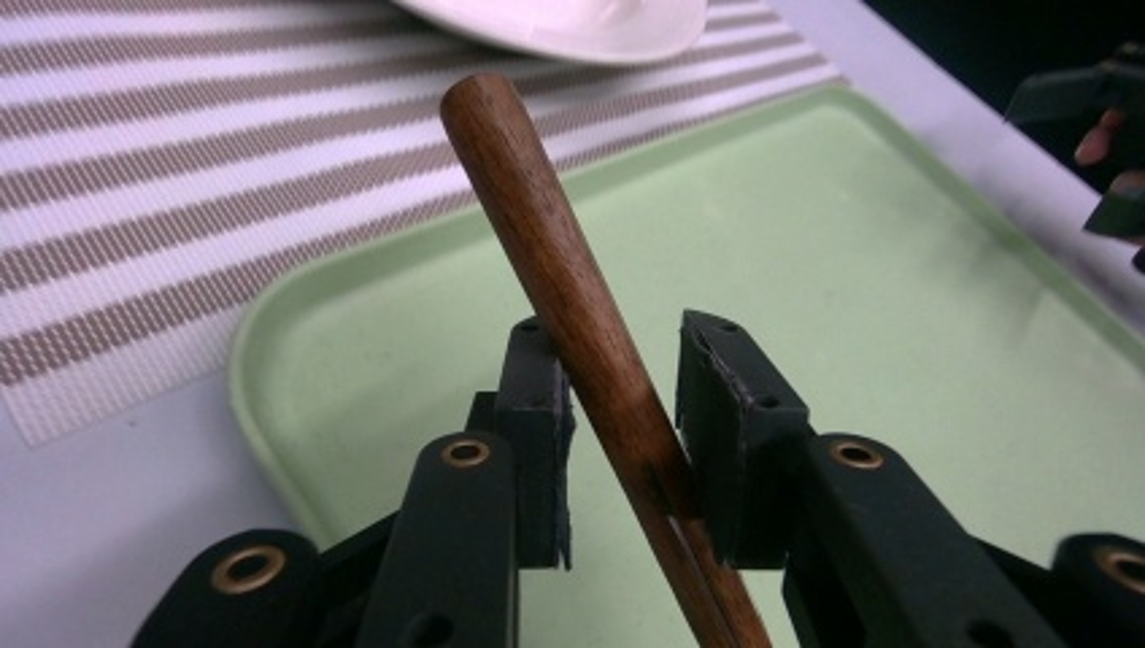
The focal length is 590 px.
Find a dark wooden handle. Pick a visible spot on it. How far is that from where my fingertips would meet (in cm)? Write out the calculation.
Where the fingertips would meet: pixel (622, 363), depth ≈ 11.4 cm
Dark wooden handle: pixel (541, 228), depth ≈ 8.3 cm
Ahead = object depth − fingertip depth = 8.3 − 11.4 = -3.1 cm
Right of the fingertips ≈ -1.4 cm
Down from the fingertips ≈ -2.1 cm
Total distance = √(ahead² + right² + down²) = √((-3.1)² + (-1.4)² + (-2.1)²) = 4.0 cm
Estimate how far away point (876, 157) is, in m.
0.338
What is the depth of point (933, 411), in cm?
23.3
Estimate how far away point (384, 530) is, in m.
0.069
